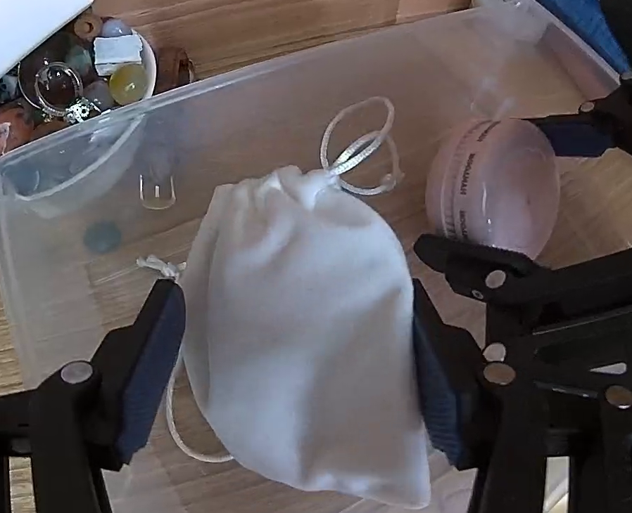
Give a pixel on the white drawstring pouch, and its distance along the optical axis in m. (311, 323), 0.108 m
